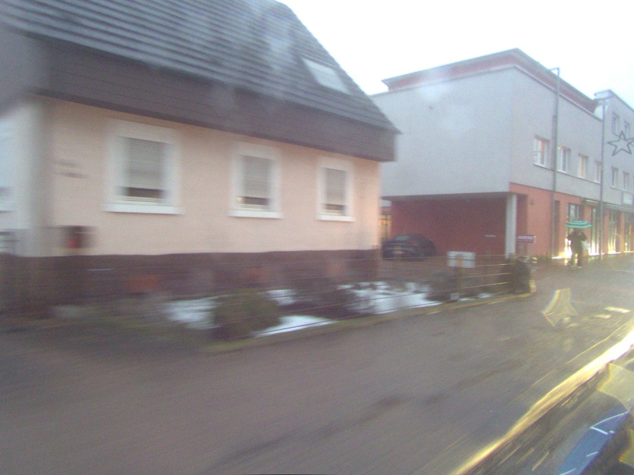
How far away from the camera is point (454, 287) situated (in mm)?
8290

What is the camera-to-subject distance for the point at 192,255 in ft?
25.7

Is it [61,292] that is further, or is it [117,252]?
[117,252]

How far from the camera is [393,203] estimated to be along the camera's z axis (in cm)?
2369

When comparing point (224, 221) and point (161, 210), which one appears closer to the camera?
point (161, 210)

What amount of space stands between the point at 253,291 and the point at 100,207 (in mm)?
3085

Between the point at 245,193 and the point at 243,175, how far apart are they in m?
0.40

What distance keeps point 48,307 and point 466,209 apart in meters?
19.8

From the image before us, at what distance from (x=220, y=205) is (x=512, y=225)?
1441cm

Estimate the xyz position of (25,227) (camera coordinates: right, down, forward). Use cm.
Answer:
(-489, -16, 624)

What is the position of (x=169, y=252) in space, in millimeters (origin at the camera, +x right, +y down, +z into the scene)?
(-2931, 289, 7575)

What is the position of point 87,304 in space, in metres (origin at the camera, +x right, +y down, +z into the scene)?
(-3.91, 1.09, 6.43)

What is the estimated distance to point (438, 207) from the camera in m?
22.3

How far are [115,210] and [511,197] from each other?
654 inches

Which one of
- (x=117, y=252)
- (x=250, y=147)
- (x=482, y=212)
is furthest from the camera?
(x=482, y=212)

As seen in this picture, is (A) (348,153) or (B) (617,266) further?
(B) (617,266)

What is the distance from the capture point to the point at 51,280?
20.3 ft

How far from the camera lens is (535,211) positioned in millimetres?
18933

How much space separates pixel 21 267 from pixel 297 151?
6.19 metres

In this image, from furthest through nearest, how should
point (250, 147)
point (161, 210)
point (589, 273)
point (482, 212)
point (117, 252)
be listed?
1. point (482, 212)
2. point (589, 273)
3. point (250, 147)
4. point (161, 210)
5. point (117, 252)

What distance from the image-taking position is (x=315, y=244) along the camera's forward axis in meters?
10.2

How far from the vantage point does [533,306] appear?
7765 millimetres

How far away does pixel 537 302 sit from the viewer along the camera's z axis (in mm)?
8349
